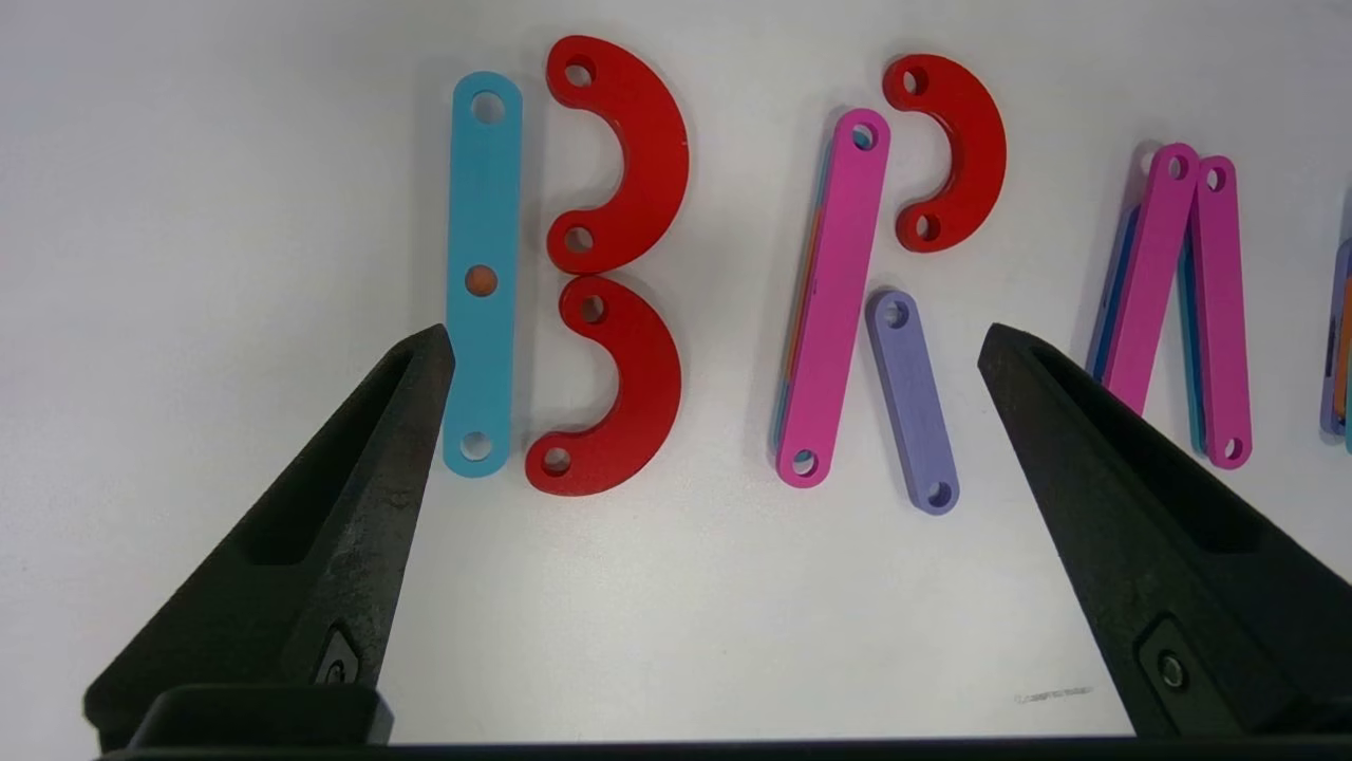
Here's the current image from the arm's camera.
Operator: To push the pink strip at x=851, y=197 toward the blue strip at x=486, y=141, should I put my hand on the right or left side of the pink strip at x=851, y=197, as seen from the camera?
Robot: right
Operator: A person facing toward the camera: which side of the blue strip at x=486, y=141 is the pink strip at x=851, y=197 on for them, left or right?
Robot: left
